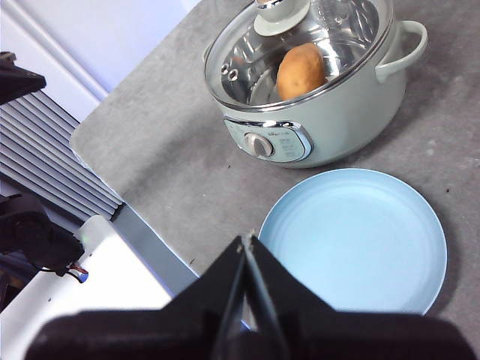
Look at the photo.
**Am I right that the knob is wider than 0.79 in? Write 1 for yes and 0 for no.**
1

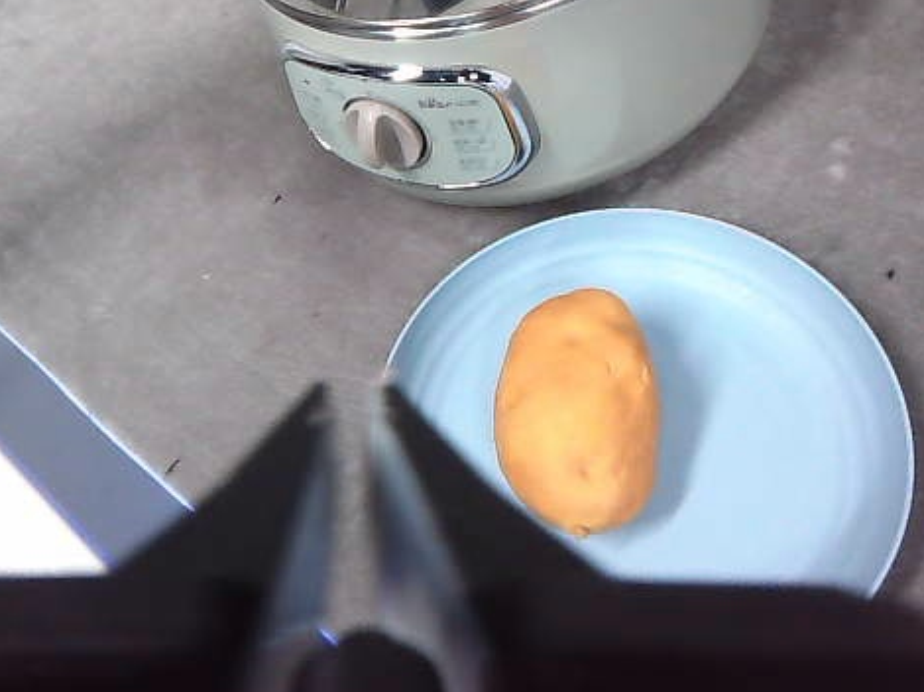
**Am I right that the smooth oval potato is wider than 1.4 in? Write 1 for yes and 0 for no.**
1

